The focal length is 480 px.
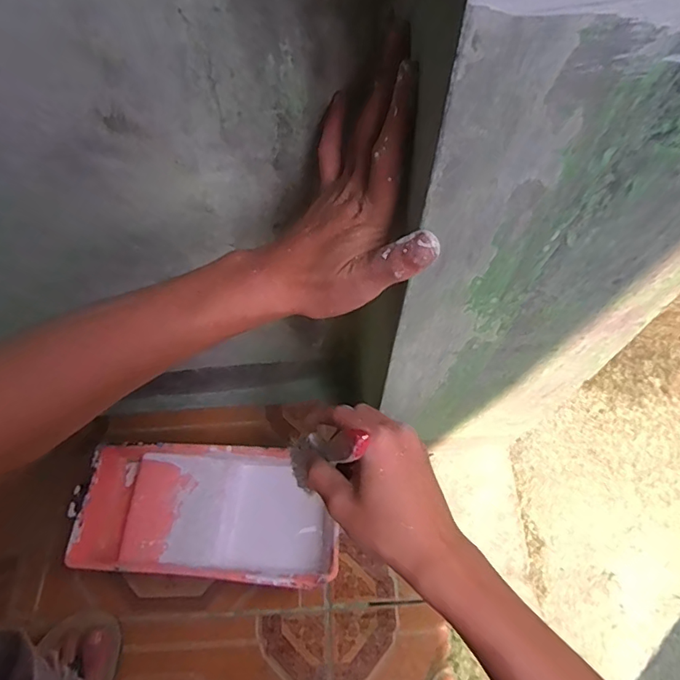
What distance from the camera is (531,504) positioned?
662 mm

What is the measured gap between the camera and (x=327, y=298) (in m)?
0.302

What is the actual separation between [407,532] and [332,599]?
0.364 metres

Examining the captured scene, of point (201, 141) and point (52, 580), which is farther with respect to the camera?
point (52, 580)

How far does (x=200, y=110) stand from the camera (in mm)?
328

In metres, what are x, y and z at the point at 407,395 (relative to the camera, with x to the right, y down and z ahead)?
(0.066, 0.053, 0.470)

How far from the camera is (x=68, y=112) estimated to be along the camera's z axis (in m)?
0.320

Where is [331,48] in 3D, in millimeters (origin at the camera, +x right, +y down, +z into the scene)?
(-6, -181, 300)

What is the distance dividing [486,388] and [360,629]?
1.136 ft

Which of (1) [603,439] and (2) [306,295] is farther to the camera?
(1) [603,439]

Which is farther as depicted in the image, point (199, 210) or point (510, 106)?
point (199, 210)

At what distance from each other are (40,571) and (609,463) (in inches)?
31.40

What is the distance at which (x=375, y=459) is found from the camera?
1.063 ft

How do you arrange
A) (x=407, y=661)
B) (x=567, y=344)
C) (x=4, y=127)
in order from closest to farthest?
(x=4, y=127)
(x=567, y=344)
(x=407, y=661)

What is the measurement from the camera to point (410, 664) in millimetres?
568

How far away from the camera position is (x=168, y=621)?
0.595 metres

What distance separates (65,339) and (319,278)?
15.1 cm

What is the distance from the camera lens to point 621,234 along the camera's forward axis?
10.95 inches

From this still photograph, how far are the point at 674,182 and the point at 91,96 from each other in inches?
13.55

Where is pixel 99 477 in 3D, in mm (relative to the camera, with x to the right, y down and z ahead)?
(-323, 185, 651)

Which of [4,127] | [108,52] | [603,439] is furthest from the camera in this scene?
[603,439]

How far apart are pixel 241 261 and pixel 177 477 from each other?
424mm

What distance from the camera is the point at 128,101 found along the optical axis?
317 millimetres
